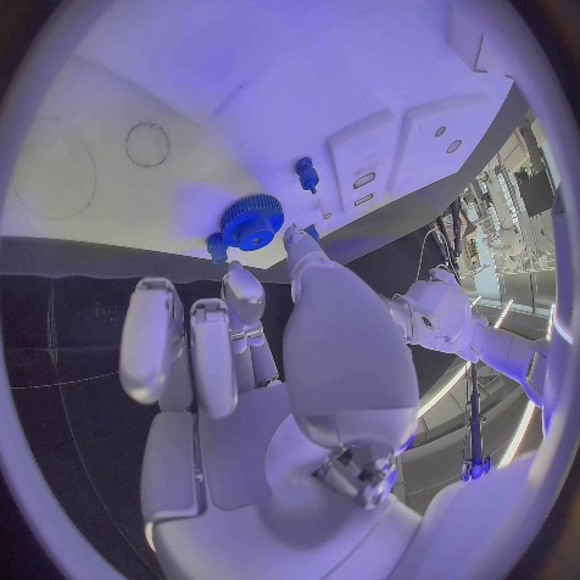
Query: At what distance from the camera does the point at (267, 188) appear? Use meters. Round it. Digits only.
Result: 0.12
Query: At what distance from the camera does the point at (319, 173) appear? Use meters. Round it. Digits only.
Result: 0.13
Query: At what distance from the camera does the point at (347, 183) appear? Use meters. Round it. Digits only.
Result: 0.14
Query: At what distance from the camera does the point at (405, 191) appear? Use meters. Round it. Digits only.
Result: 0.19
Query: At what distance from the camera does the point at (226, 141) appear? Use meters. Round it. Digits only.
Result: 0.07
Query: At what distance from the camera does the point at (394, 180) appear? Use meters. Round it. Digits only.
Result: 0.15
